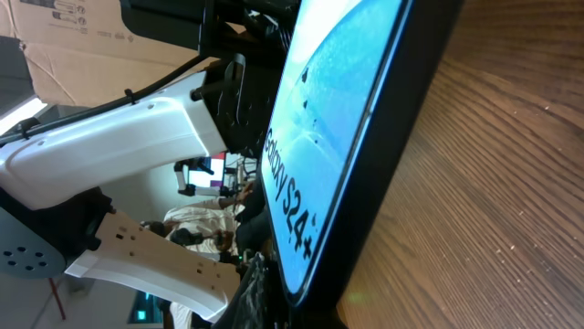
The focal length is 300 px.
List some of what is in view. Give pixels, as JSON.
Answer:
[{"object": "screen", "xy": [338, 119]}]

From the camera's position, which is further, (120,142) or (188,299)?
(188,299)

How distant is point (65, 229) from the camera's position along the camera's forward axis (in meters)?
0.275

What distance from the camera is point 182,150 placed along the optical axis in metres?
0.239

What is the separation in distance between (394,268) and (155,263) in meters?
0.266

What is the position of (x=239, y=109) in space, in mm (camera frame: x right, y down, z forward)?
(-36, -39, 214)

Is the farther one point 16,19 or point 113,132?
point 16,19

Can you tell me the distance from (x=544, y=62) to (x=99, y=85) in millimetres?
996

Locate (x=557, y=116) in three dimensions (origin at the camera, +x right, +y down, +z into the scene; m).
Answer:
(0.156, -0.027, 0.171)

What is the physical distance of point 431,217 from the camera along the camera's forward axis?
262 mm

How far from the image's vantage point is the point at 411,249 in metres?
0.285

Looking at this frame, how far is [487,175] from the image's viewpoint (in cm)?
21.1

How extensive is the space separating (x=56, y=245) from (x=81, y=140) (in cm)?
11.3

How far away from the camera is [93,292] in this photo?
3.860m

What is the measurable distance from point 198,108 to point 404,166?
8.39 inches

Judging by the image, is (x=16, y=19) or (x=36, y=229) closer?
(x=36, y=229)

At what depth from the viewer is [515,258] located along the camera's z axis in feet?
0.607

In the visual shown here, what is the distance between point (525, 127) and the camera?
0.188 m
